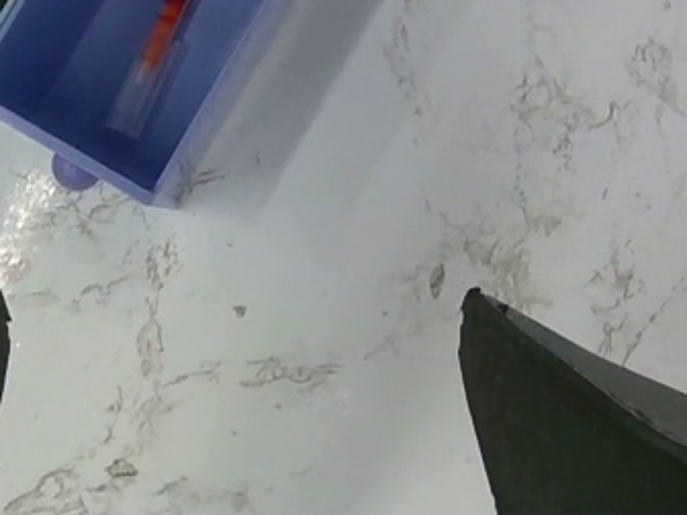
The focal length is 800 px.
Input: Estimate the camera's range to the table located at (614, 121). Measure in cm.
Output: 33.5
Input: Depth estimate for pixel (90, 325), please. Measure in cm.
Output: 32.6
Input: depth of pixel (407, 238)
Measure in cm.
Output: 33.2
